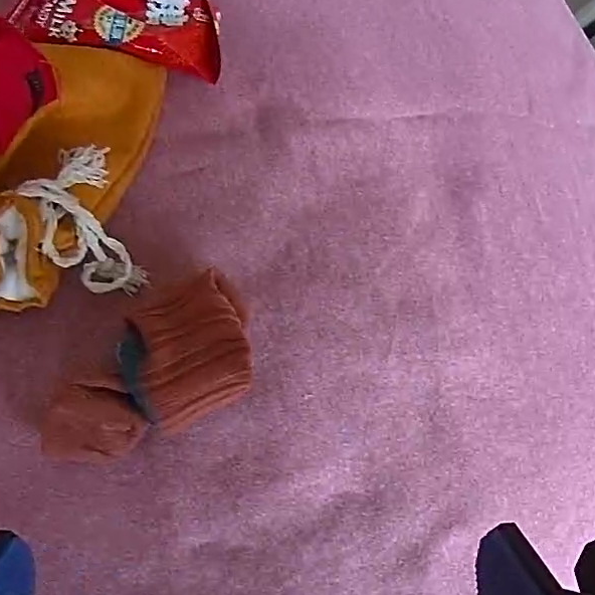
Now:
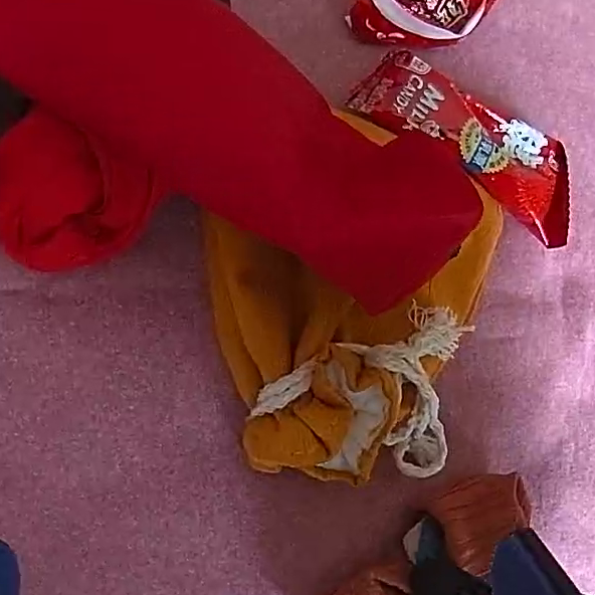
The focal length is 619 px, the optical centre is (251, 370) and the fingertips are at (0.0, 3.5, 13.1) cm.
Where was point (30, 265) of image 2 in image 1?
out of view
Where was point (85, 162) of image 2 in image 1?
out of view
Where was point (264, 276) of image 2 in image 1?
out of view
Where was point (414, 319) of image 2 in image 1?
[61, 160]
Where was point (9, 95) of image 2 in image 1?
out of view
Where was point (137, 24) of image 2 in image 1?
out of view
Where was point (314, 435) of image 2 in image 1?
out of view
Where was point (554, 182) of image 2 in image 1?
[201, 30]
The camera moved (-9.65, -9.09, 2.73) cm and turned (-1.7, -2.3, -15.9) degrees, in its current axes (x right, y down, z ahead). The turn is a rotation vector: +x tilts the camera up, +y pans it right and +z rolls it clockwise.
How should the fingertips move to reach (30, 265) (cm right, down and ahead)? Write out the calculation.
Same point in image 1: out of view, so can't triangulate
Estimated depth ~ 18.1 cm
Right of the camera ~ -6.8 cm
Down from the camera ~ -3.3 cm
Offset = (right, down, depth) - fingertips = (-6.8, -3.3, 18.1) - (0.0, 3.5, 13.1) = (-6.8, -6.8, 5.0) cm
Between the fingers? no
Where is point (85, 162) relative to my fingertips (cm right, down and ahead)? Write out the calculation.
Same point in image 1: out of view, so can't triangulate
Estimated depth ~ 16.9 cm
Right of the camera ~ -4.8 cm
Down from the camera ~ -6.1 cm
Offset = (right, down, depth) - fingertips = (-4.8, -6.1, 16.9) - (0.0, 3.5, 13.1) = (-4.8, -9.6, 3.8) cm
Between the fingers? no
